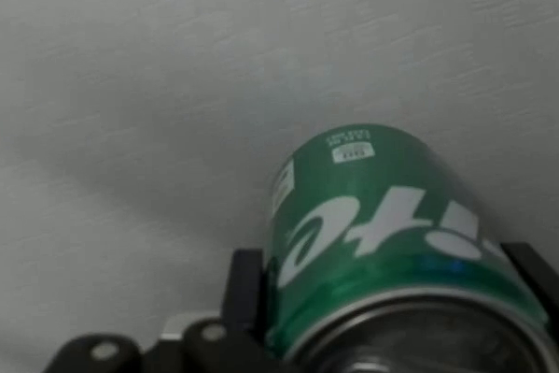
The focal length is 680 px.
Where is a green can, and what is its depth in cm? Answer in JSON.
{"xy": [409, 318], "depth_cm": 12.6}
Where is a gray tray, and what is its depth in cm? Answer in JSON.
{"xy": [27, 65], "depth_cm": 20.7}
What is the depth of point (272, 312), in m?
0.14
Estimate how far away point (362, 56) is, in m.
0.20
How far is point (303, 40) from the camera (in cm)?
20.3
